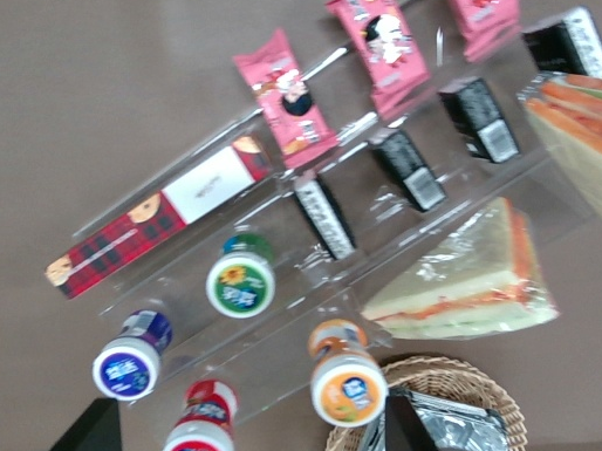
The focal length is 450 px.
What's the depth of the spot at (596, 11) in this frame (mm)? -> About 496 mm.
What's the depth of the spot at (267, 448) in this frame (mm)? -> About 600 mm.
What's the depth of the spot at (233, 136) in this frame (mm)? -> About 502 mm.
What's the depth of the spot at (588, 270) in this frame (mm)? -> About 562 mm.
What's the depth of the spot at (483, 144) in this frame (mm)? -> About 380 mm.
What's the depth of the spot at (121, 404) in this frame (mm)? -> About 573 mm.
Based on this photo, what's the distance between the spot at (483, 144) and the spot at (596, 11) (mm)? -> About 256 mm.
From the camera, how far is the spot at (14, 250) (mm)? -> About 525 mm.
